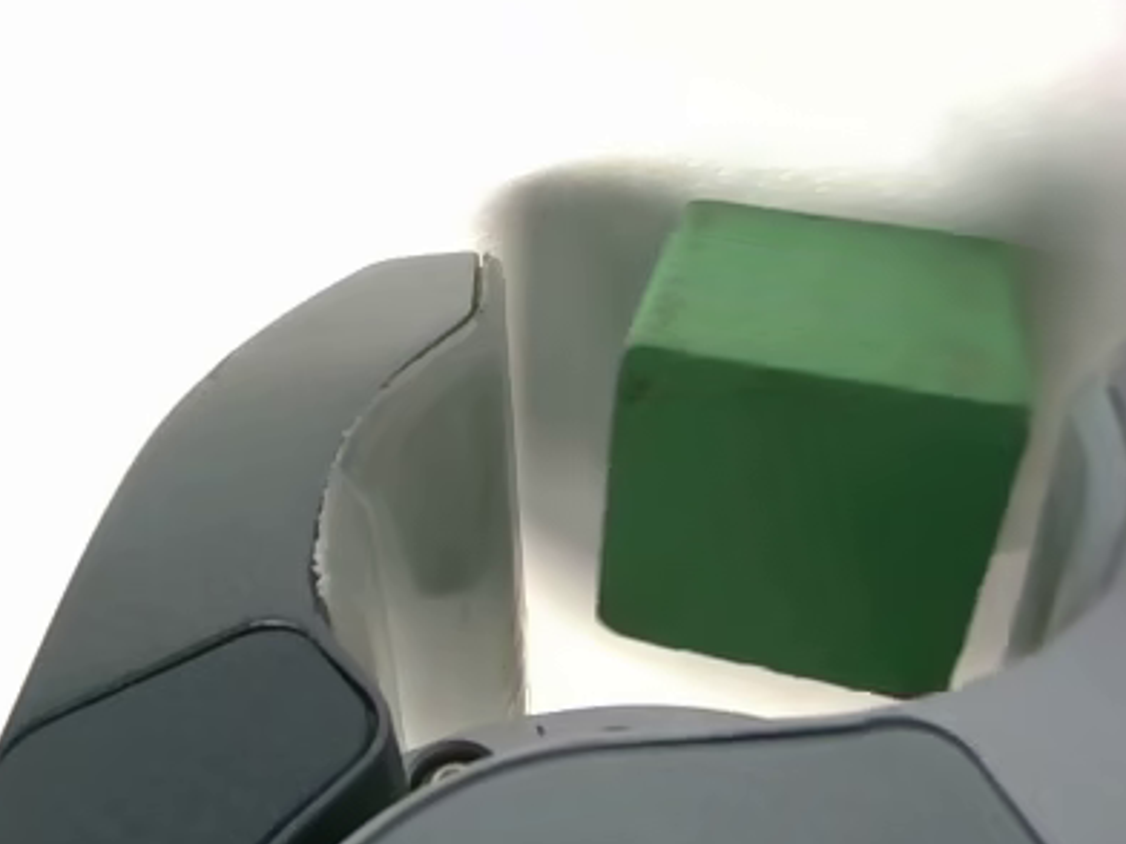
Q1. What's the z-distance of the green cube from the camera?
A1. roughly 10.8 centimeters

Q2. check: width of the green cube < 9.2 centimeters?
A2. yes

